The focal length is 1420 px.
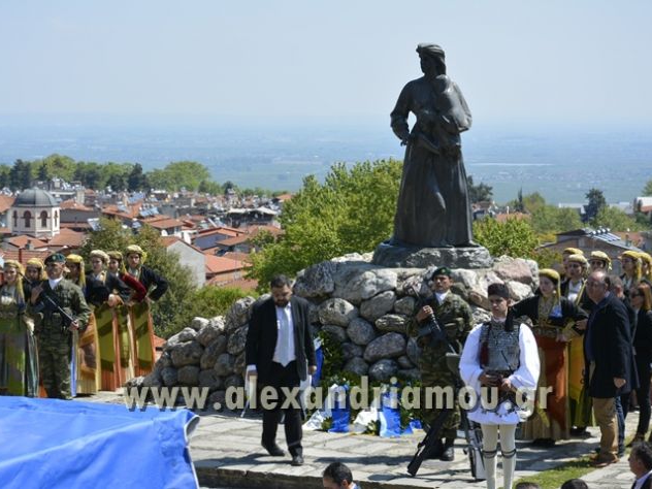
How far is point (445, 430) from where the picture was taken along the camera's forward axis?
37.4ft

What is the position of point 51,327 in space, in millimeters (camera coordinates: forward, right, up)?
(13994, -2714, -820)

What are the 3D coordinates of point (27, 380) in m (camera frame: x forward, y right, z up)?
(13.89, -2.93, -1.33)

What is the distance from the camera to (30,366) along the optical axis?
1388 cm

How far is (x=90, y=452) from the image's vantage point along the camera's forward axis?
6704 mm

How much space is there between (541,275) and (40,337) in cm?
508

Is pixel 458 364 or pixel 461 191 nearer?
pixel 458 364

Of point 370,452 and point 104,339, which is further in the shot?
point 104,339

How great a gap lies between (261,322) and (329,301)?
261 centimetres

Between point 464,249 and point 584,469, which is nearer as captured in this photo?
point 584,469

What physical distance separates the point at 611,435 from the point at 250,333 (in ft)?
10.0

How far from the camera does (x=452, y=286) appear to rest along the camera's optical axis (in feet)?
45.4

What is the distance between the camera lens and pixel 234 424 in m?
13.4

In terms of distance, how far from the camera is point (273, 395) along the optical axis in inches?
461

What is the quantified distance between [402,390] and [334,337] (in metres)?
1.09

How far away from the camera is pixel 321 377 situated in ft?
45.7

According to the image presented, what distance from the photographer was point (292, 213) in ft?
237

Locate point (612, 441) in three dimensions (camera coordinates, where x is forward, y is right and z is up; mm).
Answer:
(11405, 2304, -1582)

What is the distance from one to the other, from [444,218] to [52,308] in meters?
4.08

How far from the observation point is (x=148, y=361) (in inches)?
636

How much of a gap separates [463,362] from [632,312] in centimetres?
240
